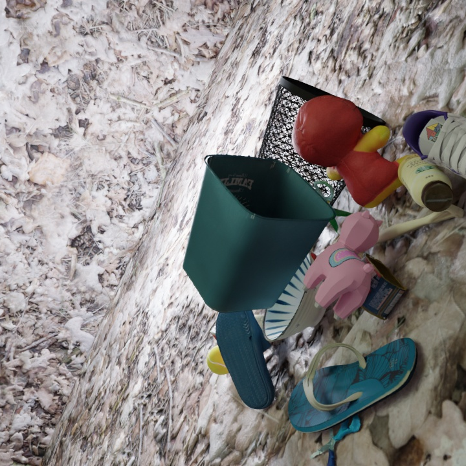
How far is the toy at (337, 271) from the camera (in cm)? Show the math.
Edge pixels: (378, 220), (323, 307)
Real size ≈ 15.5 cm
Size in pixels = √((378 - 323)² + (307 - 220)²) = 103 px
Focal length ≈ 590 px
Distance = focal length × real size / size in pixels = 590 × 15.5 / 103 = 88.8 cm
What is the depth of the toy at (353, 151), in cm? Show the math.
Edge pixels: (301, 106), (399, 186)
Real size ≈ 21.4 cm
Size in pixels = √((399 - 301)² + (186 - 106)²) = 127 px
Distance = focal length × real size / size in pixels = 590 × 21.4 / 127 = 99.4 cm
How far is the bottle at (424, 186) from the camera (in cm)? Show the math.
Edge pixels: (406, 155), (446, 210)
Real size ≈ 9.8 cm
Size in pixels = √((446 - 406)² + (210 - 155)²) = 68 px
Distance = focal length × real size / size in pixels = 590 × 9.8 / 68 = 85.0 cm
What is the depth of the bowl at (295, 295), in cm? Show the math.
Edge pixels: (315, 256), (262, 327)
Real size ≈ 16.0 cm
Size in pixels = √((315 - 262)² + (327 - 256)²) = 89 px
Distance = focal length × real size / size in pixels = 590 × 16.0 / 89 = 106.1 cm
